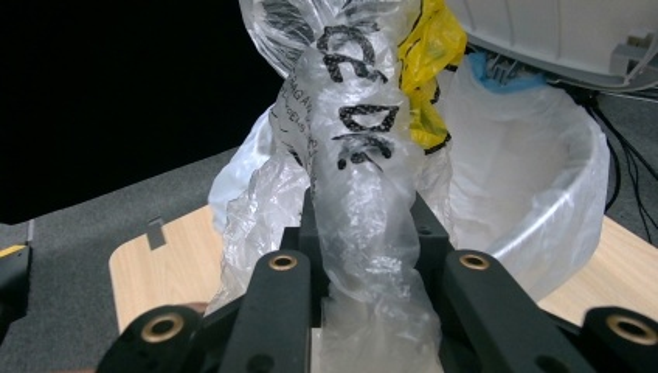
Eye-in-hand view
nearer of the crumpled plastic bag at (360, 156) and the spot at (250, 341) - The spot at (250, 341).
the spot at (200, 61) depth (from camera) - 1067 millimeters.
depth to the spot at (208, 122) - 1230 millimeters.
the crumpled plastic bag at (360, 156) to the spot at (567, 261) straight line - 192 millimeters.
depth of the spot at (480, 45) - 259 millimeters.
